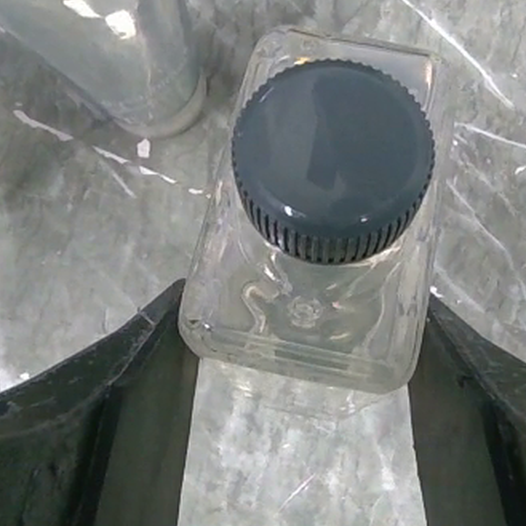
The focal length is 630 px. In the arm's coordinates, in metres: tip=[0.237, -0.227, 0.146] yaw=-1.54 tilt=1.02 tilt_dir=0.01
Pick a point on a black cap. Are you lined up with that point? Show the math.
Black cap: pixel (333, 141)
Where the gripper would land if it went straight down: (317, 300)
Gap right in the image ~ 0.002 m
Gap up in the image ~ 0.025 m
Image right, in the arm's axes = (cos(yaw), sin(yaw)) = (cos(-1.54), sin(-1.54)) = (0.031, -1.000)
Image up, in the arm's axes = (-sin(yaw), cos(yaw)) = (1.000, 0.031)
Move = gap right * image right + gap up * image up = 0.002 * (0.031, -1.000) + 0.025 * (1.000, 0.031) = (0.025, -0.001) m
New position = tip + move = (0.237, -0.227) + (0.025, -0.001) = (0.262, -0.228) m
Length of the move = sqrt(0.025**2 + (-0.001)**2) = 0.025 m
Lined up (within 0.02 m)? 0.025 >= 0.02, so no
